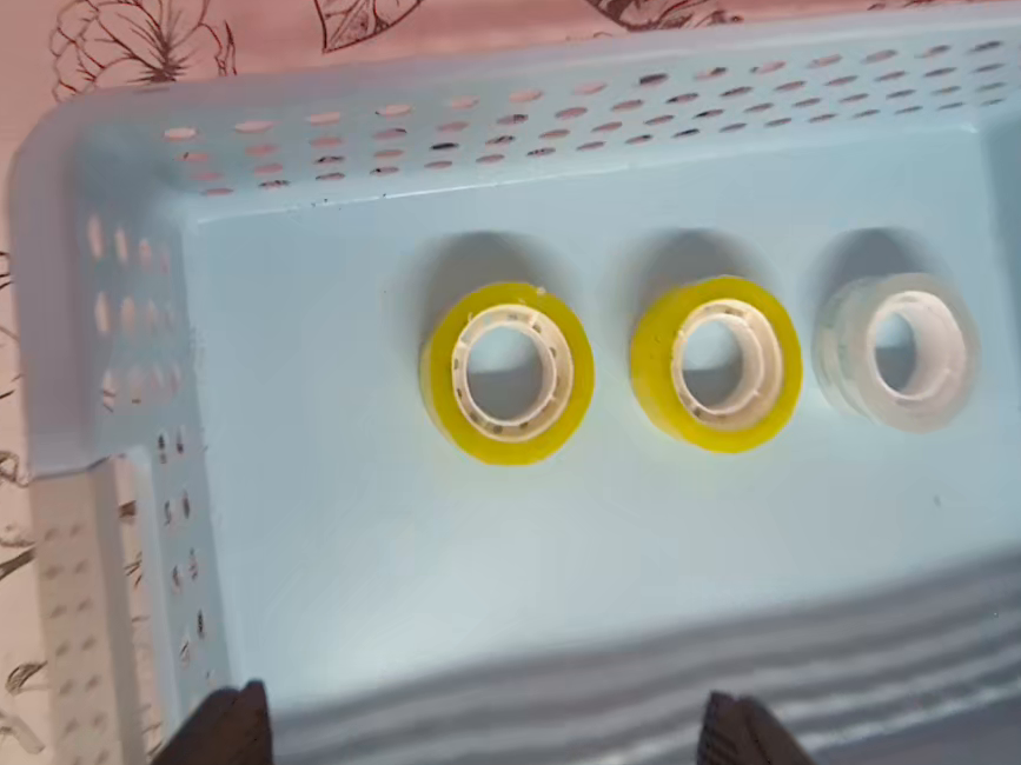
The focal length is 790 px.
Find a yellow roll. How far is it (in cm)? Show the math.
Position in the image: (728, 427)
Edges: (630, 365), (800, 365)
Apparent span = 800 - 630 = 170 px
Real span ≈ 5.0 cm
Depth = focal length × real span / apparent span = 790 × 5.0 / 170 = 23.2 cm
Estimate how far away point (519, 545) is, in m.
0.237
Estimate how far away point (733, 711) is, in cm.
9.2
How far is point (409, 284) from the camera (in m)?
0.235
